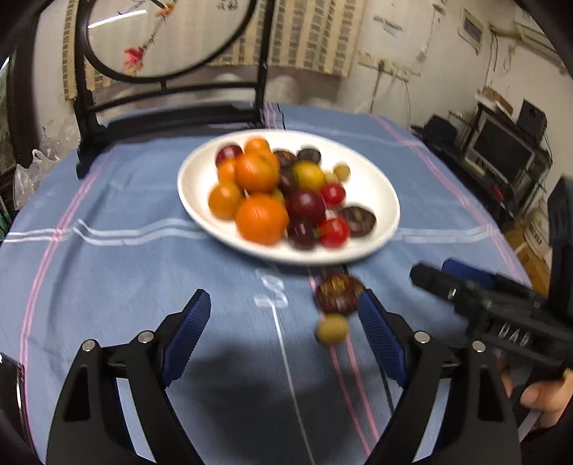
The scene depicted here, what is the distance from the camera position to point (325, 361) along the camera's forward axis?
139mm

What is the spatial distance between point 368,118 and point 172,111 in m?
0.543

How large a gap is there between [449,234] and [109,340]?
0.416 m

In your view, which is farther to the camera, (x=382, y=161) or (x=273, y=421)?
(x=382, y=161)

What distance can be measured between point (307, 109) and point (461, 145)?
1.277 meters

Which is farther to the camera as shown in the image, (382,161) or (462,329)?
(382,161)

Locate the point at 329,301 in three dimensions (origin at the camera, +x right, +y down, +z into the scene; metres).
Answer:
(0.032, 0.051, 0.156)

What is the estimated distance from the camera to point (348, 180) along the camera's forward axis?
0.959 feet

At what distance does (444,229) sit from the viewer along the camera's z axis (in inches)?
10.55

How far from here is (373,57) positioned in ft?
2.590

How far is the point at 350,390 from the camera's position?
0.124 meters

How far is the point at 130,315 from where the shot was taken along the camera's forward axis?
13.5 centimetres

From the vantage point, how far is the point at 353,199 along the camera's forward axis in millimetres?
272

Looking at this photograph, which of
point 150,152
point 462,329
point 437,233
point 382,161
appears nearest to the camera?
point 462,329

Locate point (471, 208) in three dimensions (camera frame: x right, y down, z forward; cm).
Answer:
(35.5, -4.7, 30.9)

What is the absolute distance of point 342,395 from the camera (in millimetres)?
121

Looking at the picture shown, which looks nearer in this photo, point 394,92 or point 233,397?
point 233,397

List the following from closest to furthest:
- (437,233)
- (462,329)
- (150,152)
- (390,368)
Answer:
1. (390,368)
2. (462,329)
3. (437,233)
4. (150,152)

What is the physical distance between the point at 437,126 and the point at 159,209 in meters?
1.278

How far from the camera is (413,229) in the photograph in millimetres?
256

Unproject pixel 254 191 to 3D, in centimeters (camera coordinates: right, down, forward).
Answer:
(-2.8, -3.6, 19.0)

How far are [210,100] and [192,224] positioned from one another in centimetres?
93.0

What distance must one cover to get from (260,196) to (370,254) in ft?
0.409
